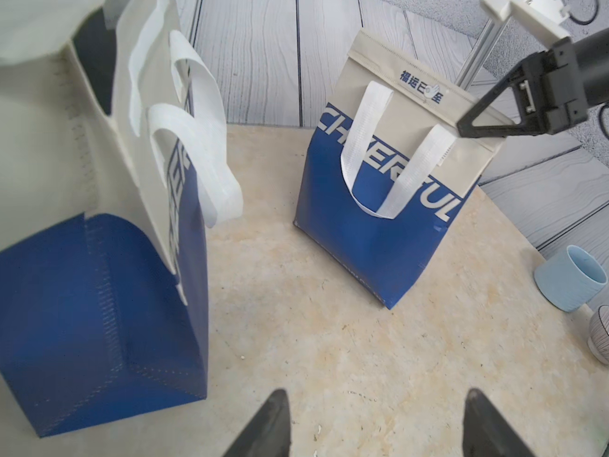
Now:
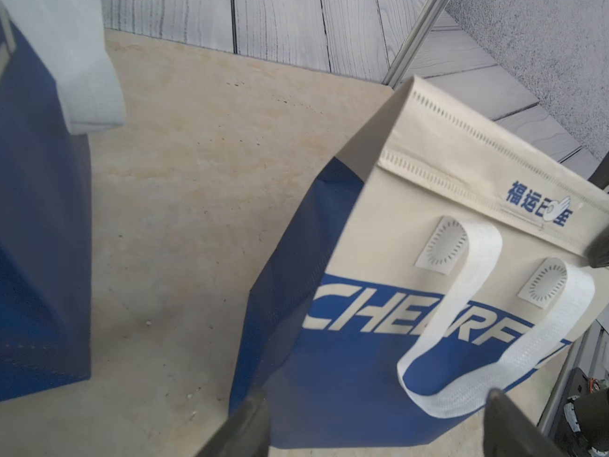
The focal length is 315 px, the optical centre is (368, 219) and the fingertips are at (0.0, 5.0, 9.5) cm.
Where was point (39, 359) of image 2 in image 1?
[180, 381]
